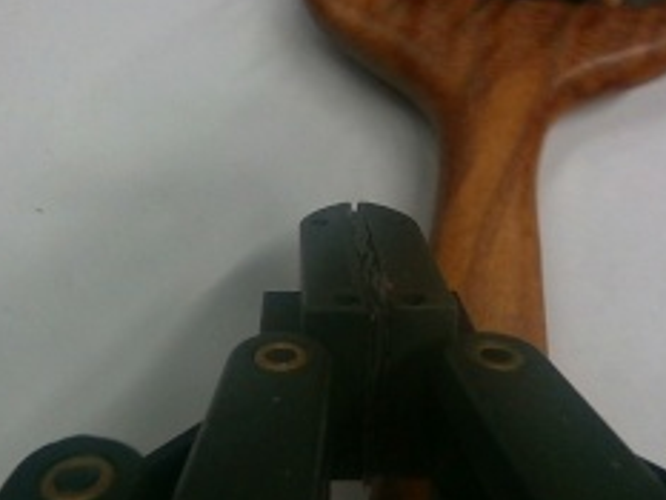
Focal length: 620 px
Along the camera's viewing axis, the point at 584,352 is twelve centimetres out.
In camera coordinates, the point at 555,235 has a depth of twelve centimetres.
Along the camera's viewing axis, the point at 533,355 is seven centimetres out.
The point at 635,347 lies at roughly twelve centimetres from the camera.
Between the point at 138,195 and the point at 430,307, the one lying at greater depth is the point at 138,195.
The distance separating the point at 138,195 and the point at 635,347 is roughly ten centimetres.
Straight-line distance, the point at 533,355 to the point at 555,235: six centimetres.
